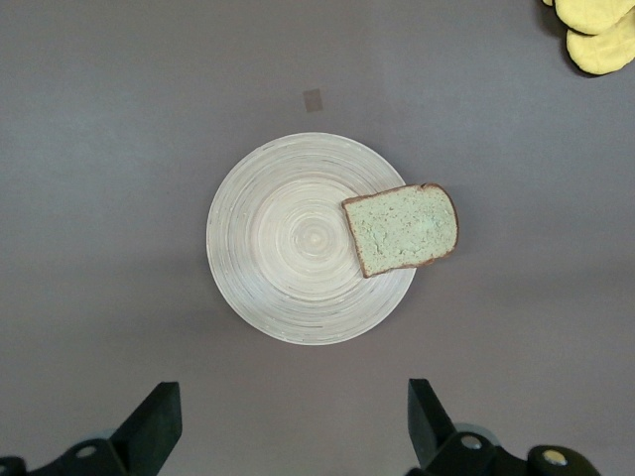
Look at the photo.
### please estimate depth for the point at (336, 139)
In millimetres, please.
521 mm

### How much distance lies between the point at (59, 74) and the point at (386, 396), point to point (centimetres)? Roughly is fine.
68 cm

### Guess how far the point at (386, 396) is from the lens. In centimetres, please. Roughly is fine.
62 cm

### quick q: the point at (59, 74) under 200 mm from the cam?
no

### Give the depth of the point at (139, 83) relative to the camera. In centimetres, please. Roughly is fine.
54 cm

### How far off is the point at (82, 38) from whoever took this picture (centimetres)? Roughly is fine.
53 cm

